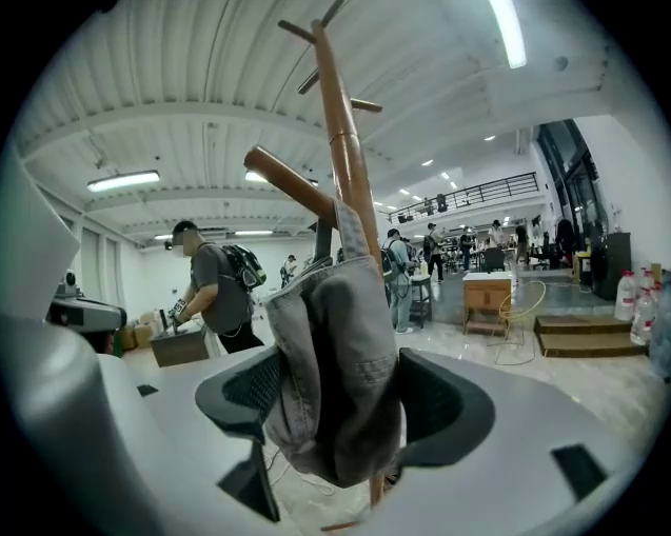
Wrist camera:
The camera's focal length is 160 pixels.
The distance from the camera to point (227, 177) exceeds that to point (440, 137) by 0.56 meters.
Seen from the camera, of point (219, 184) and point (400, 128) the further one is point (219, 184).
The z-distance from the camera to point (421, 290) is 2.44 meters.
